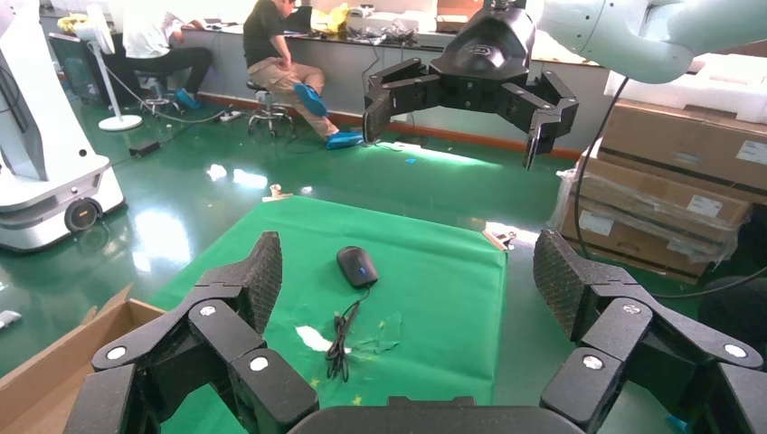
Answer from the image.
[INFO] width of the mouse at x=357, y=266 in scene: 59 mm
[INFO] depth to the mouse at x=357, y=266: 732 mm
